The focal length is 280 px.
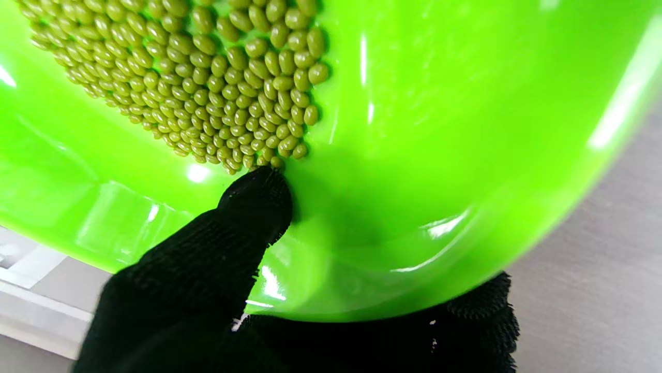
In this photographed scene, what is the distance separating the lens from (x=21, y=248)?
1.151 ft

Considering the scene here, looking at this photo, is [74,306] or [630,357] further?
[74,306]

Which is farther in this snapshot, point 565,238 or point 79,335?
point 79,335

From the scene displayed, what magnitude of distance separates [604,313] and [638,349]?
5.9cm

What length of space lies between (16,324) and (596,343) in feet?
1.71

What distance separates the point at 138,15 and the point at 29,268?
16.64 inches

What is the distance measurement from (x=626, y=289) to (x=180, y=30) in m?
0.20

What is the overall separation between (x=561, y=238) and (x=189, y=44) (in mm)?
150

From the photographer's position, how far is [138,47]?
0.290 ft

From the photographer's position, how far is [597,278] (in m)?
0.12

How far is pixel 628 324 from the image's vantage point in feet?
0.48

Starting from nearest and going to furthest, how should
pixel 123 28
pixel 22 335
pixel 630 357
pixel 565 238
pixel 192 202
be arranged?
pixel 123 28
pixel 565 238
pixel 192 202
pixel 630 357
pixel 22 335

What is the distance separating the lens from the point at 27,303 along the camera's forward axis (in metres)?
0.32

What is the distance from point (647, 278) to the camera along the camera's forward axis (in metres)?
0.12

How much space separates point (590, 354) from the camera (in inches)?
7.38

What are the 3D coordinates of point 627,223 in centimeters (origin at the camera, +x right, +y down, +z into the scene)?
(10.5, 0.8, 9.6)

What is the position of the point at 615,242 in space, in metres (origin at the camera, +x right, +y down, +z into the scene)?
(0.110, 0.017, 0.104)

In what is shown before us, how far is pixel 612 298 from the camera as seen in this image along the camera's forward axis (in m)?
0.13

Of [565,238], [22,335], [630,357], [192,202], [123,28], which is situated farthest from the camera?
[22,335]

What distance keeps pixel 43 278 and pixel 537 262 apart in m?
0.49

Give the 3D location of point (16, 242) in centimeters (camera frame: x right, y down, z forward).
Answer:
(-39.2, 5.6, 35.3)

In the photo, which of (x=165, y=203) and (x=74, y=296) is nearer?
(x=165, y=203)

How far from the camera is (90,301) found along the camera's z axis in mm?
333
